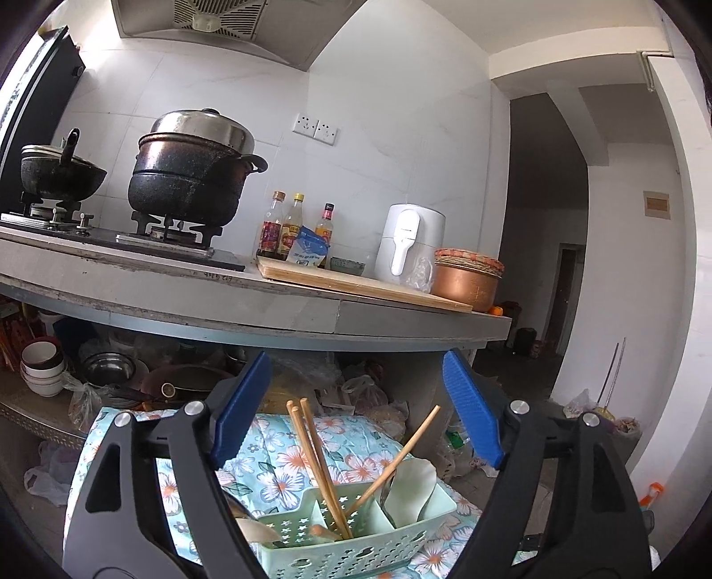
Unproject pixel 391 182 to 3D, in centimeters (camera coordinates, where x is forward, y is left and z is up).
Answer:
(114.7, -15.0, 44.6)

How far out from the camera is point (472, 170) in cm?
141.7

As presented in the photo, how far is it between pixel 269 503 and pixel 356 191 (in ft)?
3.450

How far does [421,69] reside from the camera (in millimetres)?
1137

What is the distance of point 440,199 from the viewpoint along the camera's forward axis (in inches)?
51.60

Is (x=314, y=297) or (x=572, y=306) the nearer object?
(x=314, y=297)

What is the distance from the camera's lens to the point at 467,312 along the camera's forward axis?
586mm

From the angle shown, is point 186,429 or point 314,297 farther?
point 314,297

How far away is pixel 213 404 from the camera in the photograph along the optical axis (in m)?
0.074

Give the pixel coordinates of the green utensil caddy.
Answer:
[356, 530]

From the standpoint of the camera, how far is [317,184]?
983 mm

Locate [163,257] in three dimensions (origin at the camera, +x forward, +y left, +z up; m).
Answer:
(0.332, 0.291, 0.039)

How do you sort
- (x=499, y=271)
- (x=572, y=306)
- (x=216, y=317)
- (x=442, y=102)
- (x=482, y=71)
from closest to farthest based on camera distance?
(x=216, y=317) → (x=499, y=271) → (x=442, y=102) → (x=482, y=71) → (x=572, y=306)

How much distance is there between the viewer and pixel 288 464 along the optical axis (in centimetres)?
34.6

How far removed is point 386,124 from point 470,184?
2.104 feet

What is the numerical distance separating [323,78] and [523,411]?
4.080 feet

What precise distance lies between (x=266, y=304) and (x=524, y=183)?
4836 mm

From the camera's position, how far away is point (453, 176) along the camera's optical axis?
4.396 feet
